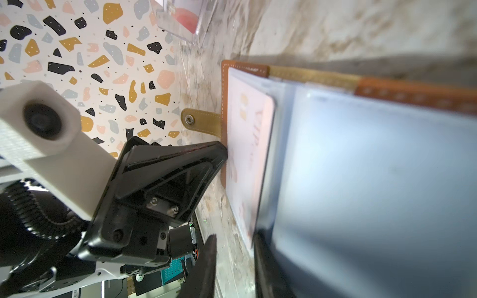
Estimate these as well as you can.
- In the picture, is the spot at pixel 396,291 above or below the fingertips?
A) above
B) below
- B) below
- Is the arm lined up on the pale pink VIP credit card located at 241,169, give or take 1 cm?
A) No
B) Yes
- A) No
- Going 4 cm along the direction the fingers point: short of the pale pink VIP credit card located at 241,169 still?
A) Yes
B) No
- B) No
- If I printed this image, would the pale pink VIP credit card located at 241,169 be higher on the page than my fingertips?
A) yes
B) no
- A) yes
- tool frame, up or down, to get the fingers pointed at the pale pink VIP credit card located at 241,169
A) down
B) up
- B) up
